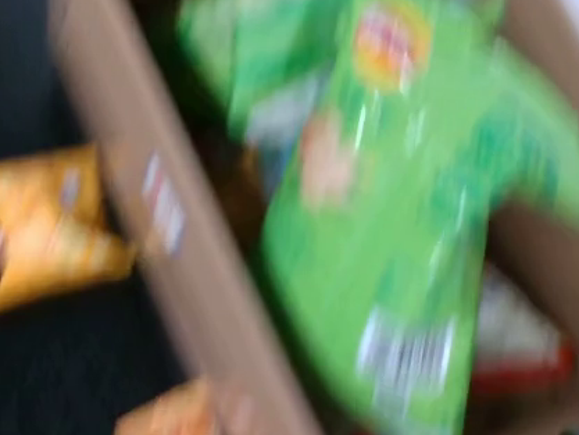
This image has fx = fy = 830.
What's the depth of the surface at (x=110, y=306) in this frame? Answer in centimetres.
Answer:
The surface at (x=110, y=306) sits about 42.0 cm away.
Give the depth of the surface at (x=56, y=424) relative to the camera. Answer in centimetres.
Answer:
Roughly 39.5 cm from the viewpoint.
What's the depth to the surface at (x=13, y=274)? Answer in centimetres.
Answer:
Around 40.2 cm.
At what distance from the camera does the surface at (x=38, y=177) appear? Answer in centimetres.
Answer:
It's about 41.9 cm away.
Depth reading at the surface at (x=92, y=413)? Answer in centimetres.
Answer:
The surface at (x=92, y=413) sits about 40.1 cm away.
